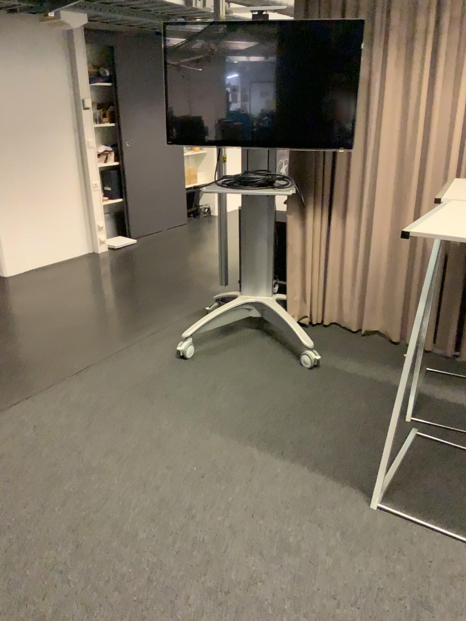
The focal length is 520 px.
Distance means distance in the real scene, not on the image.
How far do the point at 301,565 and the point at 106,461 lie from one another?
0.96 meters

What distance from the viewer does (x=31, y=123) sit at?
4.76 metres

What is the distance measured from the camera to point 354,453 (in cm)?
230

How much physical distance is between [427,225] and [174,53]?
78.1 inches

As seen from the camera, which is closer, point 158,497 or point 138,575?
point 138,575

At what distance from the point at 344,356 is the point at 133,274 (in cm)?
234

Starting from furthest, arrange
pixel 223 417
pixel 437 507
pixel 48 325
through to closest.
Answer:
pixel 48 325 → pixel 223 417 → pixel 437 507

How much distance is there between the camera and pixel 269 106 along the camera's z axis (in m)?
2.89

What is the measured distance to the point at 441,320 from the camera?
2768 millimetres

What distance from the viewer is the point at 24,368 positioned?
3.10 meters

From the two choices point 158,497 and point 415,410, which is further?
point 415,410

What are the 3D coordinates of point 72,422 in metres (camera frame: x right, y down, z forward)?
(-0.79, 0.59, 2.56)

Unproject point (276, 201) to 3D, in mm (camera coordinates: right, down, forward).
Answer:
(256, -587, 2965)

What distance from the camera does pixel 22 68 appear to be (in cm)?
459

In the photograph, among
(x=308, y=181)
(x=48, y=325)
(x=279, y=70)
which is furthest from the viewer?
(x=48, y=325)

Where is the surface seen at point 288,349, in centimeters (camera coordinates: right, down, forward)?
(36, 29, 331)

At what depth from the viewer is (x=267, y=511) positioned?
199 centimetres

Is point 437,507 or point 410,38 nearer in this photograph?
point 437,507

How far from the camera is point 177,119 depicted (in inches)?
119

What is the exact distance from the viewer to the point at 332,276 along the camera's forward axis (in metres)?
3.49

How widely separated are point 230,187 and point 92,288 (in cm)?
198

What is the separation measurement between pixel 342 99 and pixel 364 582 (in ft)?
7.70

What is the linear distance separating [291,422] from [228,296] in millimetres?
1620
